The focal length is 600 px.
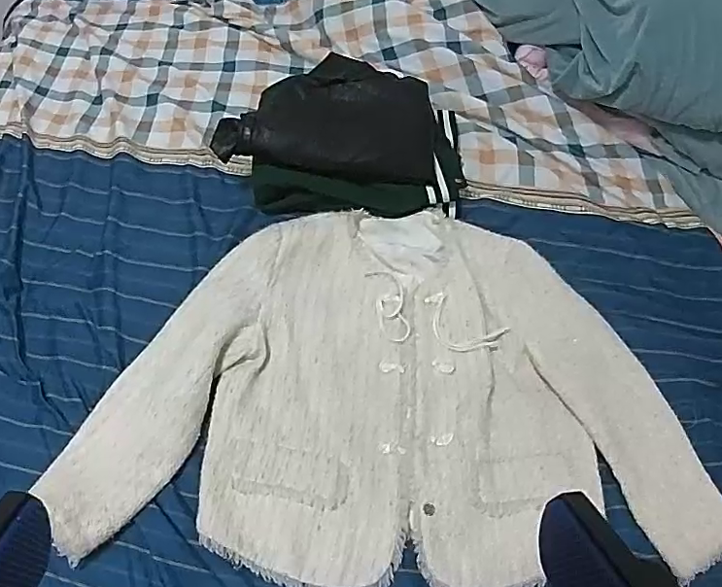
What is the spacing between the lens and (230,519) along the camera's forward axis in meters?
0.741

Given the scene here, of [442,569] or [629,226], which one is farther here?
[629,226]

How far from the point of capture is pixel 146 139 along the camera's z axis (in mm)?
1139

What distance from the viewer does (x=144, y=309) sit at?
3.073ft

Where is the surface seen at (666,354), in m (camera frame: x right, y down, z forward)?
(0.537, 0.097, 0.939)

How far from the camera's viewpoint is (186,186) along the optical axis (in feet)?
3.567

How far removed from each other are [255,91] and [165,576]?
3.226 ft

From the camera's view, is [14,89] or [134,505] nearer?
[134,505]

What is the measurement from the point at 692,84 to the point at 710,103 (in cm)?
5.1

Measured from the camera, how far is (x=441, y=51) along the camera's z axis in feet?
4.077

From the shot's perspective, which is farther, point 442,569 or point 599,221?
point 599,221

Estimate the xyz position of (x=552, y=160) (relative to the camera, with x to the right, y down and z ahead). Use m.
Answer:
(0.390, -0.268, 1.139)

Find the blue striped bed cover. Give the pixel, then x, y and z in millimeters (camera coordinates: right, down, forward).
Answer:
(53, 284), at (-539, -22, 950)

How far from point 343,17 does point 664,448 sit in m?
1.154

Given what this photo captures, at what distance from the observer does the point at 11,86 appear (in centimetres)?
118.5

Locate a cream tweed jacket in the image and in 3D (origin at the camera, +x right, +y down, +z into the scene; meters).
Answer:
(384, 400), at (0.036, 0.159, 0.872)

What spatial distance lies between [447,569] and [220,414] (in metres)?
0.393

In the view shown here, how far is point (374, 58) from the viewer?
1.273m

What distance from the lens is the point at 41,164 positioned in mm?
1077
